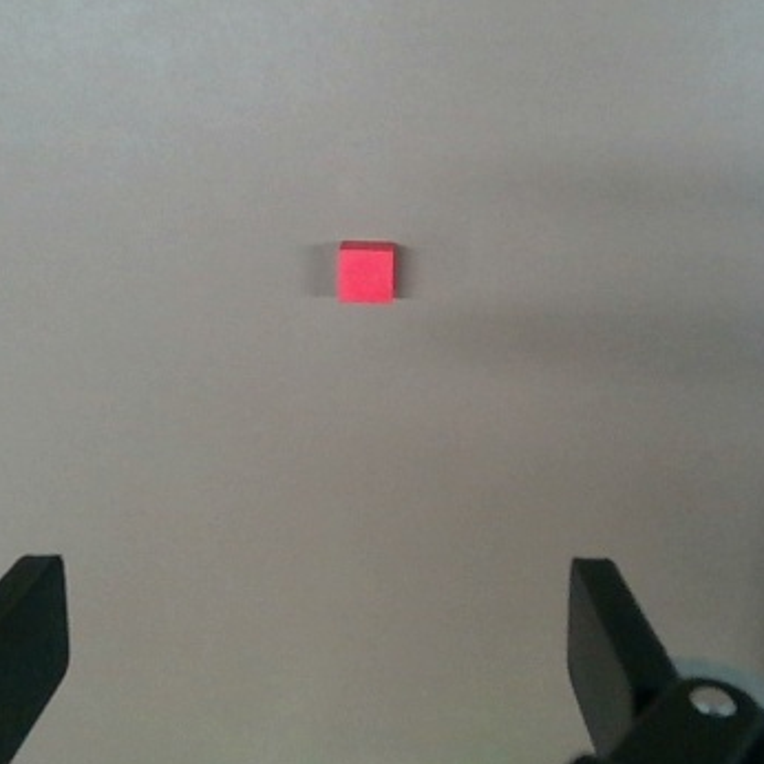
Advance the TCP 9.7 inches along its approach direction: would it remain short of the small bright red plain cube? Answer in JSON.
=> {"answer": true}
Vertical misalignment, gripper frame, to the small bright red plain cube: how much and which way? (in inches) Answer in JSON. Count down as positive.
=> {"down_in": -1.8}
